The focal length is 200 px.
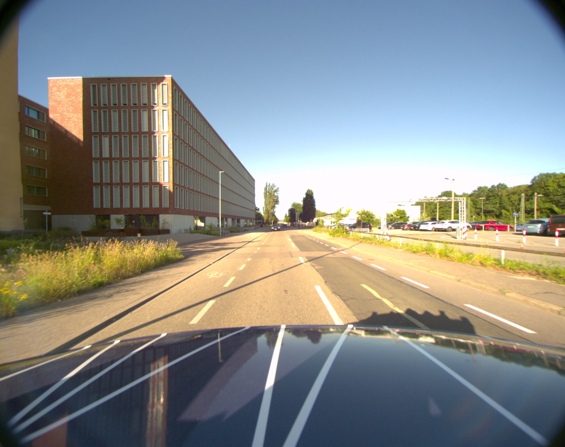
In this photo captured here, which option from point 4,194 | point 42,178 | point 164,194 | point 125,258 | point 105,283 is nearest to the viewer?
point 105,283

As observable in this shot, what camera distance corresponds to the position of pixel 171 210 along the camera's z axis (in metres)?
26.6

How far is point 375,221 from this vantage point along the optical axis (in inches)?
2066

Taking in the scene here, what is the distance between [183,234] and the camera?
87.2 ft

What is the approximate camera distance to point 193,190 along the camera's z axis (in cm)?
3222

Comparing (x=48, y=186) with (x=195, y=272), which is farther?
(x=48, y=186)

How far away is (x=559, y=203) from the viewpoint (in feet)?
259

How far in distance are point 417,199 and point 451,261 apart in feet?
31.4

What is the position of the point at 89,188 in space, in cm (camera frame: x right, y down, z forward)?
(-2630, -504, 2682)

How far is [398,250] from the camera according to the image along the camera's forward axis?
12.2 m

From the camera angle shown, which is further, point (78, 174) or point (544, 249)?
point (78, 174)

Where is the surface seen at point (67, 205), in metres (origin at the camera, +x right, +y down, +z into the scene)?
(-29.43, -2.75, 26.98)

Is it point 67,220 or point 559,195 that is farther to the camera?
point 559,195

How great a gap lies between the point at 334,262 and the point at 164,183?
26402 millimetres

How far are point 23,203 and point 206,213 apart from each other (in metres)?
20.9

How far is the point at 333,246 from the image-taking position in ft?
49.6

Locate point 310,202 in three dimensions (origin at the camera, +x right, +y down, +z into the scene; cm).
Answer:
(1005, -848, 7376)

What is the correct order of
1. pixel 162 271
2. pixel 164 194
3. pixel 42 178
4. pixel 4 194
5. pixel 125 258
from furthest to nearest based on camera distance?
pixel 42 178 > pixel 164 194 > pixel 4 194 > pixel 162 271 > pixel 125 258

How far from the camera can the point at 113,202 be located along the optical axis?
26.7 m

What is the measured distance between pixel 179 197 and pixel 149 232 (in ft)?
23.8

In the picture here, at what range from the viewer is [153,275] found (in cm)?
684

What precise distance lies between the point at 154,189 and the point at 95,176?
836 cm

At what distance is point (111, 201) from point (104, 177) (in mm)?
3373
